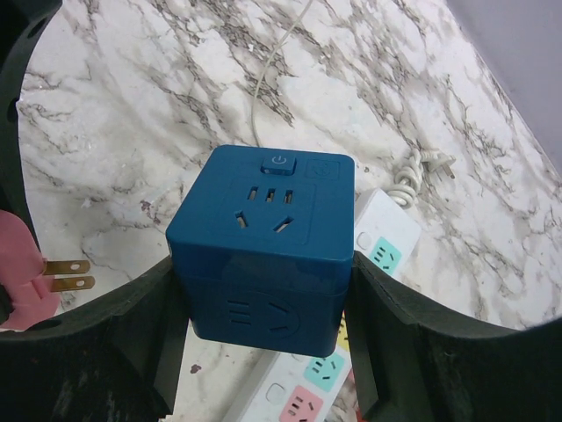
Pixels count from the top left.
* **depth to point <349, 174>:** 13.0 centimeters.
* **distance camera to point <293, 266>:** 10.3 centimeters.
* **point <355, 131>–point <168, 313> distance:** 34.3 centimeters.
* **distance from camera to point <326, 310>:** 11.4 centimeters.
